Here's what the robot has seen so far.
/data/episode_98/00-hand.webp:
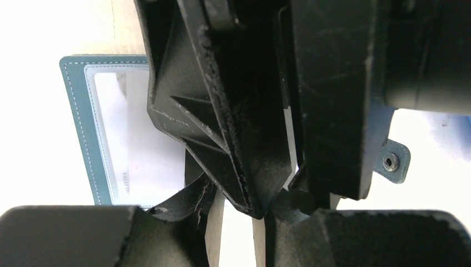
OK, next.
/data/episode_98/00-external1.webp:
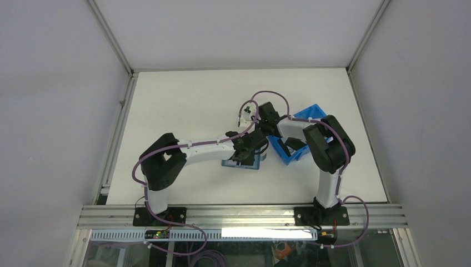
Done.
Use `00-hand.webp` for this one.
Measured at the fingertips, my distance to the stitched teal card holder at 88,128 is 92 mm.
